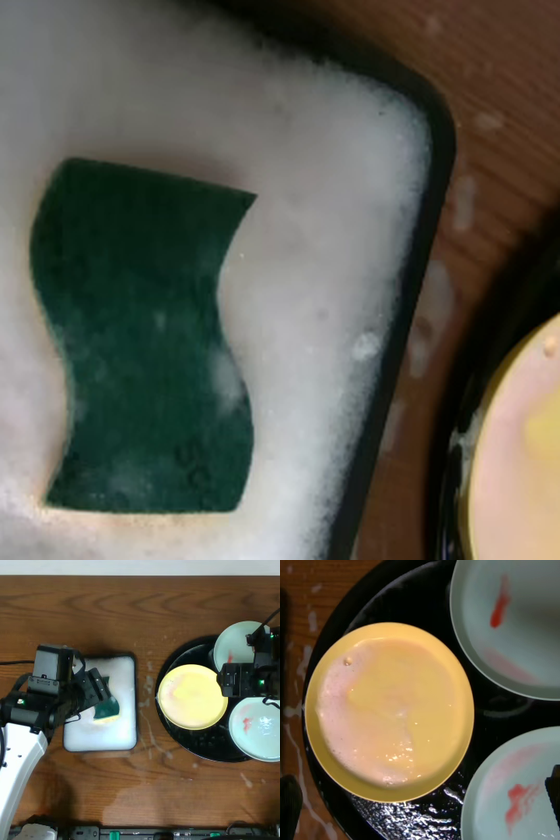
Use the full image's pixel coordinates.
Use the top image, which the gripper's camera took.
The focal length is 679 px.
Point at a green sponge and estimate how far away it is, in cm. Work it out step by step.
Position in the image: (142, 336)
Edges: (140, 513), (142, 169)
Apparent size = sqrt((142 - 140)^2 + (513 - 169)^2) = 344 px
Real size: about 11.3 cm
Distance from the camera = focal length * real size / apparent size = 679 * 11.3 / 344 = 22.3 cm
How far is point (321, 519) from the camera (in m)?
0.253
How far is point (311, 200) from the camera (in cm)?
25.0
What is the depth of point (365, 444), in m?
0.259
